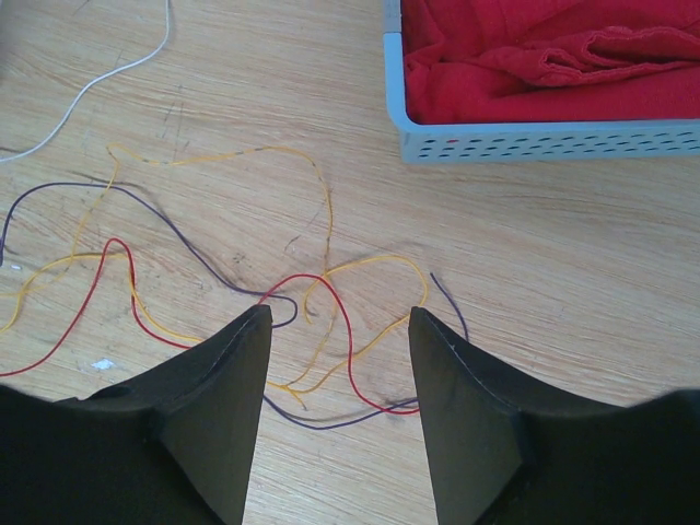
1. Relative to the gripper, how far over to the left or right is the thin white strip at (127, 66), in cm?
left: 18.4 cm
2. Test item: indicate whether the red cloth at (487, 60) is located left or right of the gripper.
right
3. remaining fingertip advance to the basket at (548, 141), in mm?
~162 mm
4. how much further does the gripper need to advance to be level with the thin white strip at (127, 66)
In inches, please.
~10.6 in
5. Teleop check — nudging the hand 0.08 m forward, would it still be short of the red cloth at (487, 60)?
yes
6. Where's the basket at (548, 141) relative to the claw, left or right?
right
